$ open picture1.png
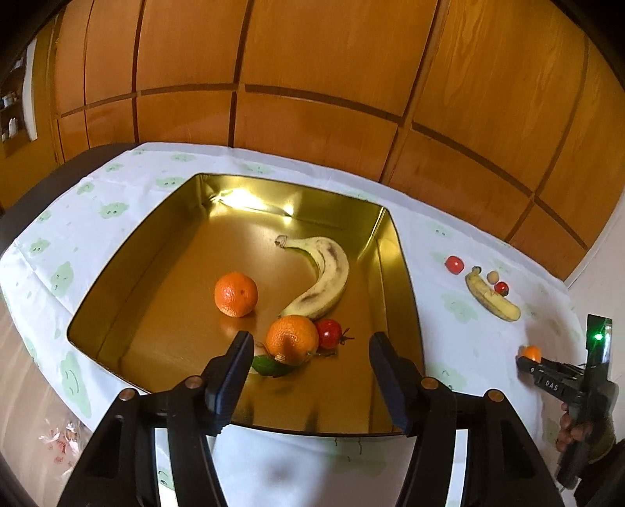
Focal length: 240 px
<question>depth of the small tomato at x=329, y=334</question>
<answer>19.5cm</answer>
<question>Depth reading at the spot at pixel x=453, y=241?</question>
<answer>40.4cm</answer>
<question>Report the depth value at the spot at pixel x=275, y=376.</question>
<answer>16.5cm</answer>
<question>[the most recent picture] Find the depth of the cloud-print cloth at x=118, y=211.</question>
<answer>28.9cm</answer>
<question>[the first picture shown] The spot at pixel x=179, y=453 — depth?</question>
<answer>4.2cm</answer>
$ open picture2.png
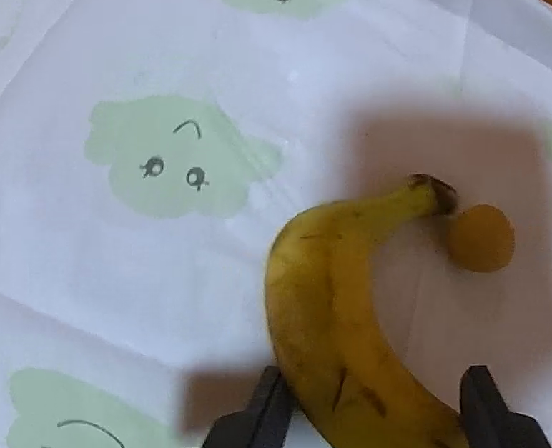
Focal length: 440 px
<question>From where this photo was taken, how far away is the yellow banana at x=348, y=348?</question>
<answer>10.4cm</answer>
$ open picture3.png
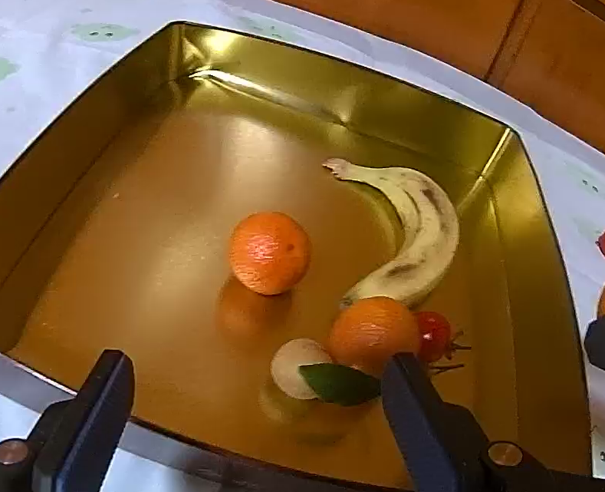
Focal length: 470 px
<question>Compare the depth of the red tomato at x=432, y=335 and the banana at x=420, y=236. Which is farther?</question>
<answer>the banana</answer>
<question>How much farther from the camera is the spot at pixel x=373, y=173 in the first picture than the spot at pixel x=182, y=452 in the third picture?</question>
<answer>35.7cm</answer>
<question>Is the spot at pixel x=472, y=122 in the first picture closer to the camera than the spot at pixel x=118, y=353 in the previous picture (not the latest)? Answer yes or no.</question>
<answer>no</answer>
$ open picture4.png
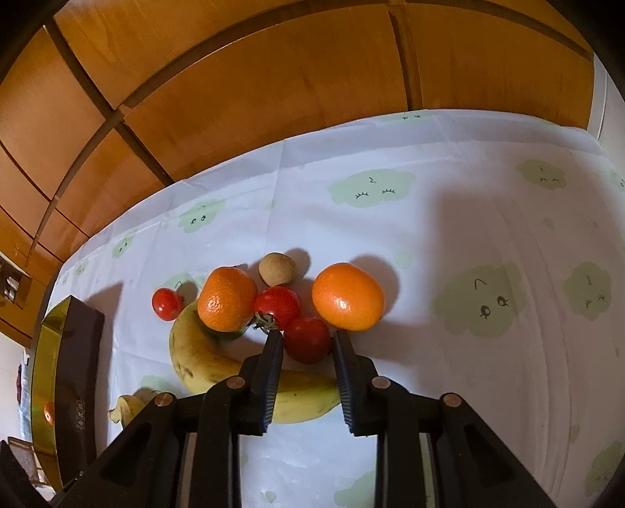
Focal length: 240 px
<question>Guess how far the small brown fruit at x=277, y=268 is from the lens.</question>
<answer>14.9cm</answer>
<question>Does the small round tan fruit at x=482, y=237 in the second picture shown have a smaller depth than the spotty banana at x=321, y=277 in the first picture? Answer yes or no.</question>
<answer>yes</answer>
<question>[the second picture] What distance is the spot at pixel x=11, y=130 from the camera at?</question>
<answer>13.8cm</answer>
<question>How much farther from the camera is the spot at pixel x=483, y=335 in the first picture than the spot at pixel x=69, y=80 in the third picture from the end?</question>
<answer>11.5cm</answer>
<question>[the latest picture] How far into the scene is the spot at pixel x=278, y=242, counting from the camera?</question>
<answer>18.2cm</answer>
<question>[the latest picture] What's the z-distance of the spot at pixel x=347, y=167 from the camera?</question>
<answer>20.1cm</answer>
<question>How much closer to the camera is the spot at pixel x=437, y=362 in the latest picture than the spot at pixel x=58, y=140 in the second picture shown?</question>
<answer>3.3cm</answer>
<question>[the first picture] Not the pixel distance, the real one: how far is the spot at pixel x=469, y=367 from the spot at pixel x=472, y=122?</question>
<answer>46.4cm</answer>
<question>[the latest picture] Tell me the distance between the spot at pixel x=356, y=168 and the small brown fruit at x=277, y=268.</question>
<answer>12.0cm</answer>
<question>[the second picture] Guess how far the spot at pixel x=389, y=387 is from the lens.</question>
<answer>10.1cm</answer>
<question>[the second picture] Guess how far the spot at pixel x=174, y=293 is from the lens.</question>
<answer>13.2cm</answer>
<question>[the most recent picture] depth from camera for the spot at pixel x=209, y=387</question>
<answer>11.0cm</answer>
